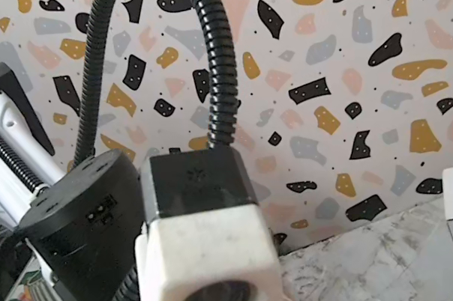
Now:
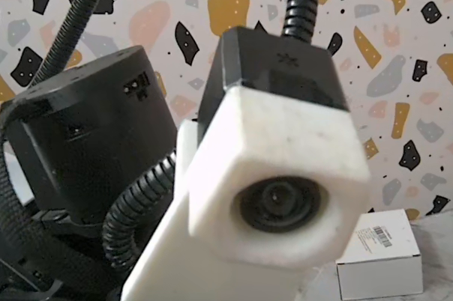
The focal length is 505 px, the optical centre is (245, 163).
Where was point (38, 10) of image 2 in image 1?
[134, 20]
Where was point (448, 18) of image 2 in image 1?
out of view
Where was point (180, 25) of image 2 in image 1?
[261, 3]
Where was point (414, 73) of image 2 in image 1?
out of view
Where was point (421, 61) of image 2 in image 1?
out of view
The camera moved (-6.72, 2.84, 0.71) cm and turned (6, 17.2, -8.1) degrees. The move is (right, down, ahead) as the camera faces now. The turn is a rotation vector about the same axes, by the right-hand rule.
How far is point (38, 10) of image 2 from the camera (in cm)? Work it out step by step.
Match in image 1: (134, 20)
Lens distortion: small, but non-square pixels can throw off triangulation
Depth ≈ 58.6 cm
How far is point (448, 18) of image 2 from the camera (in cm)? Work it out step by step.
Match in image 1: out of view, so can't triangulate
Depth ≈ 66.1 cm
